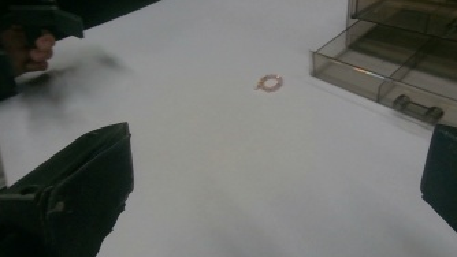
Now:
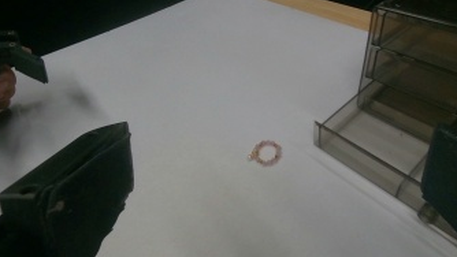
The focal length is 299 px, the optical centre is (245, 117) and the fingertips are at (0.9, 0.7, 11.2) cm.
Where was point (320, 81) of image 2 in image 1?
[315, 33]
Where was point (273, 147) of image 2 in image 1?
[275, 78]
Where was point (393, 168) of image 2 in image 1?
[373, 73]
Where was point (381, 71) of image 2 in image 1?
[363, 12]
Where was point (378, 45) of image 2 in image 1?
out of view
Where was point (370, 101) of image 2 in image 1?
[356, 41]
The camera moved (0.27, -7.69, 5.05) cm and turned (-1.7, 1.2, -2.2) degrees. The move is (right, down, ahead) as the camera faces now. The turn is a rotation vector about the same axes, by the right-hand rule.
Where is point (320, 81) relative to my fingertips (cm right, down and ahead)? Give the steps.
Same point in image 1: (315, 33)
Lens distortion: small
Corrected for the turn = (315, 33) rotated by (1.7, -1.2, 2.2) degrees = (312, 26)
Shift in y = 26 - 81 = -55 px
Pixels from centre = 26 - 117 = -91 px
Depth = (focal length · move down - pixels from centre · move ahead) / shift = (299 · (-7.69) - (-91) · 5.05) / (-55) = (-2299.31 - (-459.55)) / (-55) = -1839.76 / (-55) = 33.5 cm
Right of the camera = (x - centre x) · depth / focal length = (320 - 245) · 33.5 / 299 = 8.4 cm
Down from the camera = (y - centre y) · depth / focal length = (81 - 117) · 33.5 / 299 = -4.0 cm
Offset = (right, down, depth) - fingertips = (8.4, -4.0, 33.5) - (0.9, 0.7, 11.2) = (7.5, -4.7, 22.3) cm
Would the fingertips close on that exact spot? no
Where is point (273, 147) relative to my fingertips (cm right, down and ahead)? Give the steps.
Same point in image 1: (275, 78)
Lens distortion: small
Corrected for the turn = (275, 78) rotated by (1.7, -1.2, 2.2) degrees = (270, 70)
Shift in y = 70 - 147 = -77 px
Pixels from centre = 70 - 117 = -47 px
Depth = (focal length · move down - pixels from centre · move ahead) / shift = (299 · (-7.69) - (-47) · 5.05) / (-77) = (-2299.31 - (-237.35)) / (-77) = -2061.96 / (-77) = 26.8 cm
Right of the camera = (x - centre x) · depth / focal length = (273 - 245) · 26.8 / 299 = 2.5 cm
Down from the camera = (y - centre y) · depth / focal length = (147 - 117) · 26.8 / 299 = 2.7 cm
Offset = (right, down, depth) - fingertips = (2.5, 2.7, 26.8) - (0.9, 0.7, 11.2) = (1.6, 2.0, 15.6) cm
Would the fingertips close on that exact spot? no
